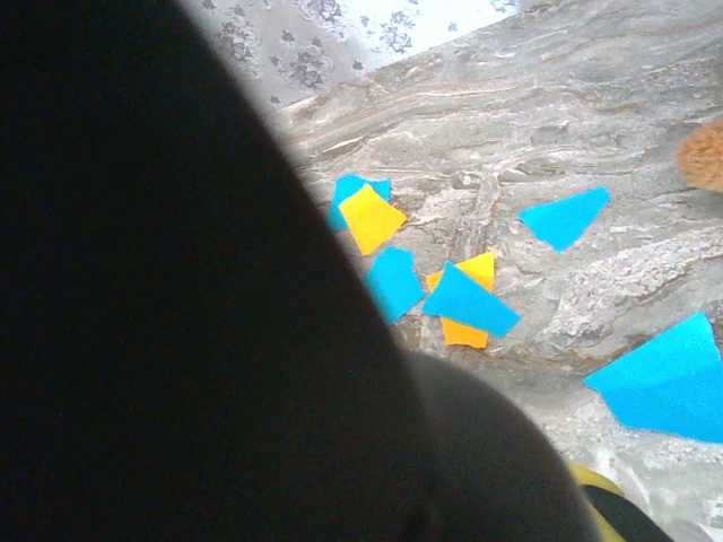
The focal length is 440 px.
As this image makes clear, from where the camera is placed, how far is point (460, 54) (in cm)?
48.3

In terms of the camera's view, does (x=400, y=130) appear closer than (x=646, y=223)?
No

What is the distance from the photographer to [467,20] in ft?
1.59

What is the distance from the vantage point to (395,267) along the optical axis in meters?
0.38

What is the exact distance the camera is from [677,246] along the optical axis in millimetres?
296

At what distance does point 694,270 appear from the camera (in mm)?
285

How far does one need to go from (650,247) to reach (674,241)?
0.051 feet

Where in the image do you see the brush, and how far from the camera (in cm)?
(705, 157), 27.0 cm

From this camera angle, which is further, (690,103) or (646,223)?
(690,103)

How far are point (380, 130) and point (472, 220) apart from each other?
167 mm

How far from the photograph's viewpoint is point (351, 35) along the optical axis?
19.55 inches

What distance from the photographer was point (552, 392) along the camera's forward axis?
0.931 feet

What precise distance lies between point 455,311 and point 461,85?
0.849ft

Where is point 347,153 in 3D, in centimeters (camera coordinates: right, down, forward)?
(-1.7, -12.8, 47.8)

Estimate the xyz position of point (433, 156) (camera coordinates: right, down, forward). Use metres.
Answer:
(0.068, -0.111, 0.426)

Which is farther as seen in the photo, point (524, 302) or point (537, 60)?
point (537, 60)

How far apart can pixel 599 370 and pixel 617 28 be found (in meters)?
0.33

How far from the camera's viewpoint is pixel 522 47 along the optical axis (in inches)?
17.72
